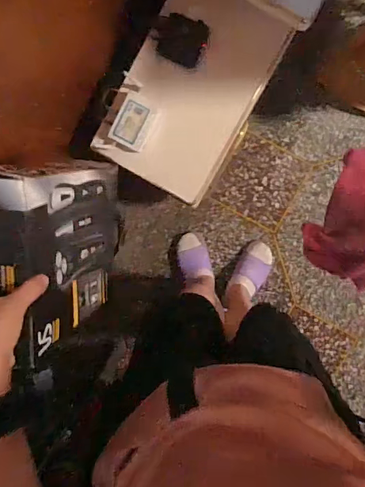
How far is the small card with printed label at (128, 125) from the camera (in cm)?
109.8
